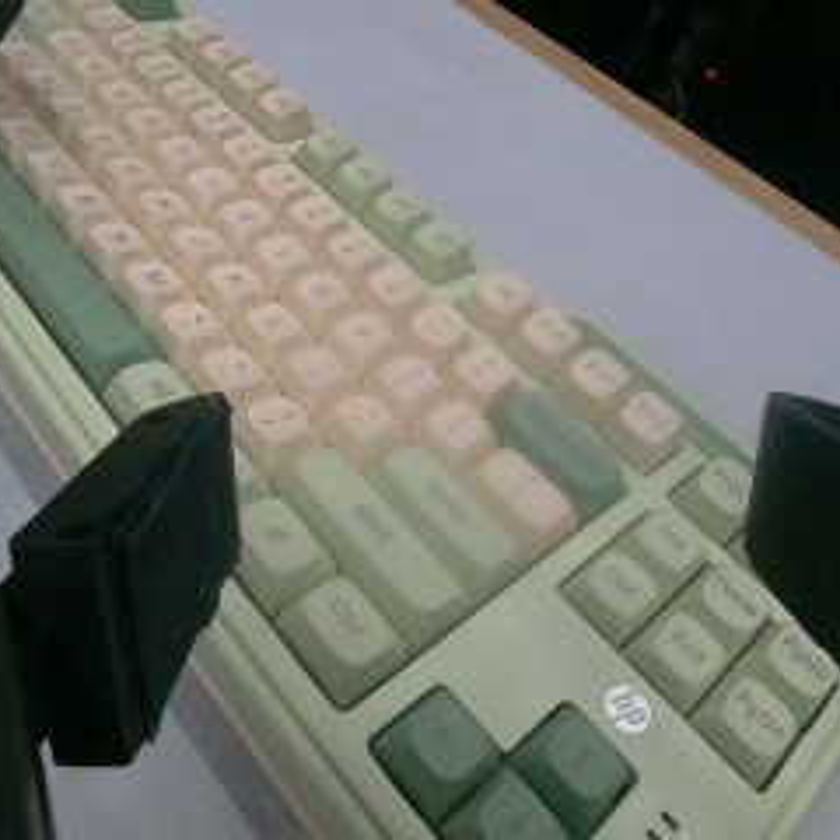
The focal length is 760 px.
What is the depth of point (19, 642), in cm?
6.4
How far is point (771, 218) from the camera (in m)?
0.417
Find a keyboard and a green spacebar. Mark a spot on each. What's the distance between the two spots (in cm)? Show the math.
Keyboard: pixel (502, 656), depth ≈ 16.0 cm
Green spacebar: pixel (75, 306), depth ≈ 18.7 cm
Offset in the image plane ≈ 12.9 cm
Depth offset = 18.7 − 16.0 = 2.7 cm
Total distance = √(offset in the image plane² + depth offset²) = √(12.9² + 2.7²) = 13.2 cm
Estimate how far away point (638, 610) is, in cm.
16.9
